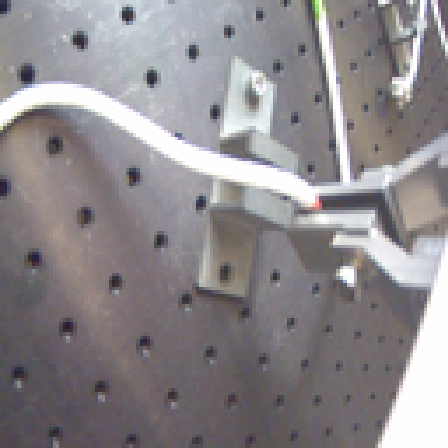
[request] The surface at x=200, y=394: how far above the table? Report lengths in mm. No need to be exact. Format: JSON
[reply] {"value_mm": 0}
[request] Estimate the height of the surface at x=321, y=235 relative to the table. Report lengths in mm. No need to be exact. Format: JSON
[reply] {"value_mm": 65}
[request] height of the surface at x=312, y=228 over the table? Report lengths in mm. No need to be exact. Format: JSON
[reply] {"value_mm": 62}
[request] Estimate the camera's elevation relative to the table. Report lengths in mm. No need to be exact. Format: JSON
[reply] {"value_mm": 148}
